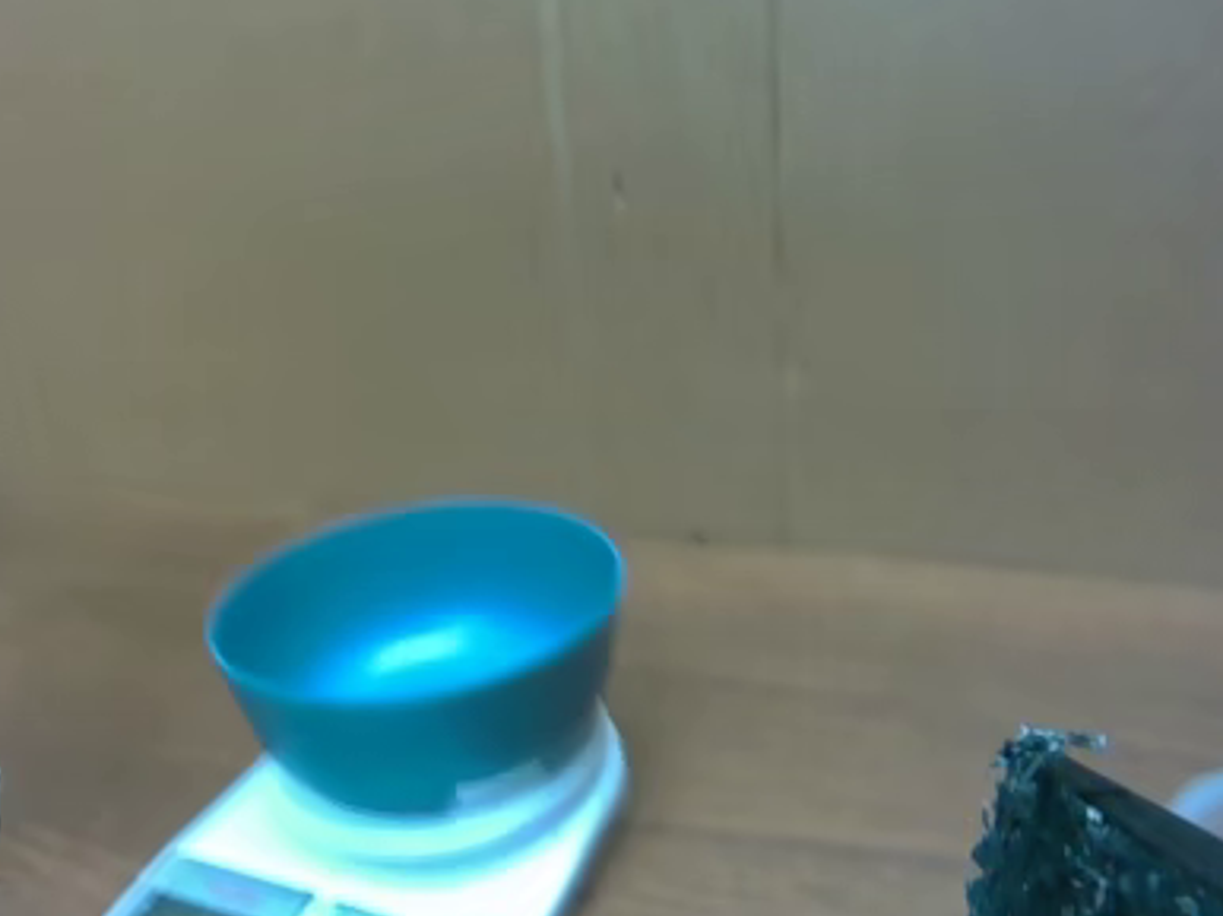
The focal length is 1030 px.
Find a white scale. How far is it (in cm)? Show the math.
Position in the image: (305, 898)
Endpoints: (105, 915), (600, 845)
Apparent span = sqrt((600 - 105)^2 + (915 - 845)^2) = 500 px
True span ≈ 18.5 cm
Distance = focal length * true span / apparent span = 1030 * 18.5 / 500 = 38.1 cm
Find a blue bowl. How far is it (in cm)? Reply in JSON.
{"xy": [413, 635], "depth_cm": 48.7}
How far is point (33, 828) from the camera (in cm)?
46.3
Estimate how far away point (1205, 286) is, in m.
0.50
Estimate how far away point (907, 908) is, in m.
0.36
